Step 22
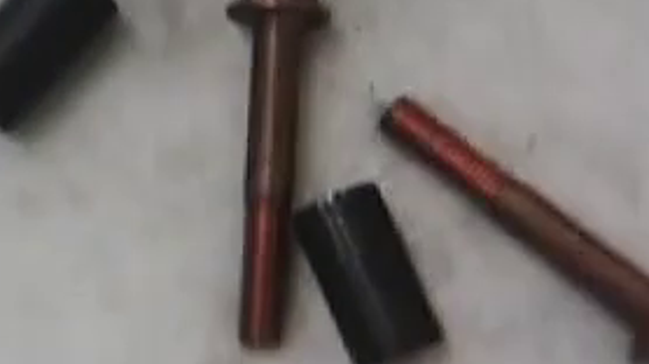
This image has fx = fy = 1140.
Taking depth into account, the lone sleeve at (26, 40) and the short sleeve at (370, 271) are 0.076 metres apart.
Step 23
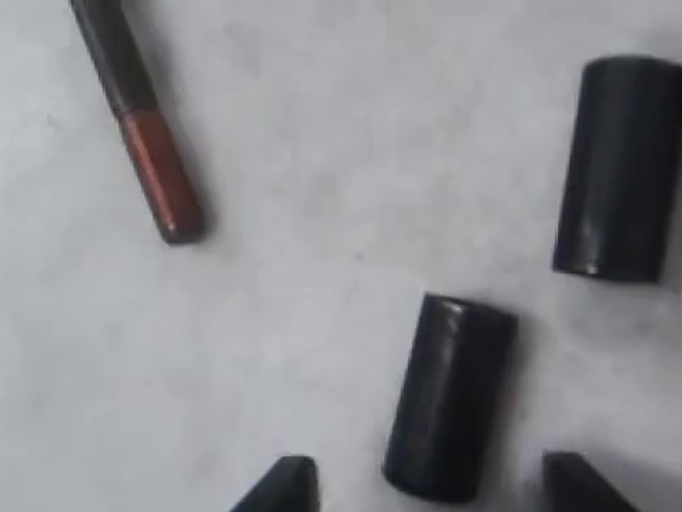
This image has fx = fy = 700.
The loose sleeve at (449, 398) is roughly 0.017 metres across.
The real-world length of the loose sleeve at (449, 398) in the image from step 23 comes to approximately 0.034 metres.
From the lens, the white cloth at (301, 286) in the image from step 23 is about 0.143 metres away.
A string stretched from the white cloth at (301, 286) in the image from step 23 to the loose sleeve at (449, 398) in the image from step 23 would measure 0.044 metres.
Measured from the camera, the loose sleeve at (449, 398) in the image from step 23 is 0.117 metres away.
